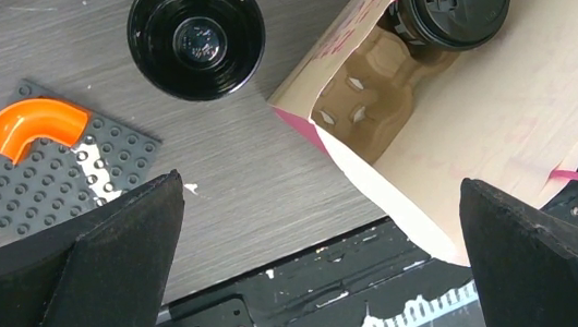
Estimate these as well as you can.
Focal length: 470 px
In this photo, of the point at (286, 168) and the point at (481, 59), the one closer to the camera is the point at (481, 59).
By my estimate, the point at (17, 226) is 437 mm from the camera.
Measured from the camera, the point at (152, 89) is 439 mm away.
The distance from the camera to the point at (400, 117) is 444 mm.
From where the picture was taken, the point at (312, 240) is about 488 mm away.
The point at (363, 155) has a depth from the camera of 453 mm.
